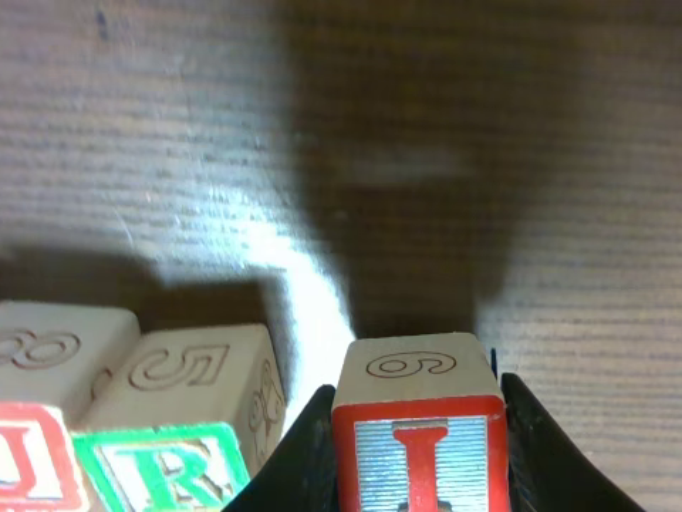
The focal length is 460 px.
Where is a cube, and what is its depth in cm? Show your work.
Pixel: (419, 420)
Edges: (333, 426), (504, 421)
Span in the image = √((504 - 333)² + (426 - 421)²) = 171 px
True span ≈ 2.9 cm
Depth = focal length × true span / span in the image = 460 × 2.9 / 171 = 7.8 cm
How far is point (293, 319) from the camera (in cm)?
10.9
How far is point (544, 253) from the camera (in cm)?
10.5
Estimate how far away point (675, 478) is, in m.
0.145
